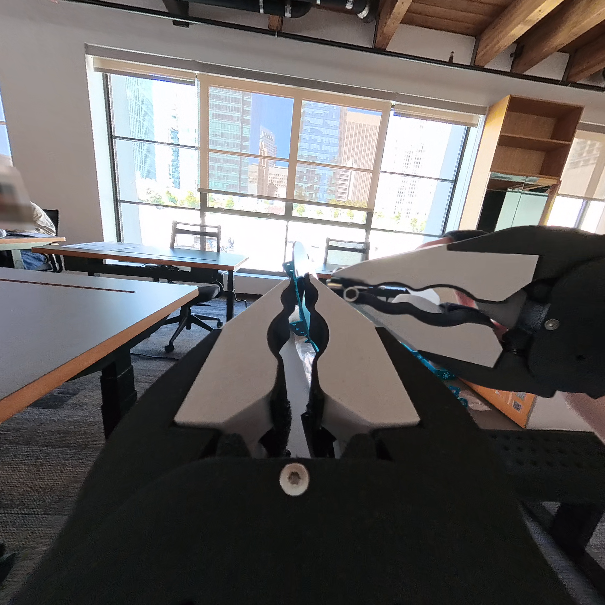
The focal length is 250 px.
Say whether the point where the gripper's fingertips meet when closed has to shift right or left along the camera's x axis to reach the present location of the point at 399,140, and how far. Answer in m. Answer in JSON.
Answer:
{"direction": "right", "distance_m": 1.354}

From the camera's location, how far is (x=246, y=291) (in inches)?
147.19

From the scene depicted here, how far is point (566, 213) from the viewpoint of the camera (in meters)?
3.882

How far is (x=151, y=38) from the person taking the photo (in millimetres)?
2861

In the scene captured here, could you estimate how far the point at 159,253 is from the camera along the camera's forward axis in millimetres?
1849

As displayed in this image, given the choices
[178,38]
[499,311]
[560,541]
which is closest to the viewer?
[499,311]

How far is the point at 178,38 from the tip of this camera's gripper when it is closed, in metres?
4.269

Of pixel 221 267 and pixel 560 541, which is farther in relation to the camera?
pixel 221 267

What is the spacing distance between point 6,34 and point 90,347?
15.525 feet

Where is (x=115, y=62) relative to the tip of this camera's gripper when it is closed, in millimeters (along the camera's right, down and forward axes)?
(-2192, -2798, 2819)

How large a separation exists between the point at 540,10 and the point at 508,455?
3.894 meters

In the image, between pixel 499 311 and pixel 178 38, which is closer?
pixel 499 311

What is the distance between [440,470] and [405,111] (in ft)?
13.975

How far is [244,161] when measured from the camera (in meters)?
3.531

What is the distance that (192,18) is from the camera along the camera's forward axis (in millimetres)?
2492

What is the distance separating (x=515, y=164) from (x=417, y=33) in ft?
6.727

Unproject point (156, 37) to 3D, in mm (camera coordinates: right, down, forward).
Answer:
(-1649, -2988, 2860)

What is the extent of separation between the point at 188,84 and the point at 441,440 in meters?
4.352

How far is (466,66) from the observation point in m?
2.684

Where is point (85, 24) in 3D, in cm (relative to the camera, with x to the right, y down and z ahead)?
(-238.0, -305.2, 278.9)

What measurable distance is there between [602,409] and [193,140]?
431.8 centimetres

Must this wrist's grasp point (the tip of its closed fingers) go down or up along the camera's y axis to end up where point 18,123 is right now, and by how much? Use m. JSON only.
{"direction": "up", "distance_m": 2.086}

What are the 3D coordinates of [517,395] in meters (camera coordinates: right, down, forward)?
(0.392, 0.170, 0.463)

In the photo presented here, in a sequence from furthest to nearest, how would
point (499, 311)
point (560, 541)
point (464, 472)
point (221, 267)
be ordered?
point (221, 267) → point (560, 541) → point (499, 311) → point (464, 472)

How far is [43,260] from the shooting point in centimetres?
232.8

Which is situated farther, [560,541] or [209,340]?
[560,541]

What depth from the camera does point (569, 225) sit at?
3.987 meters
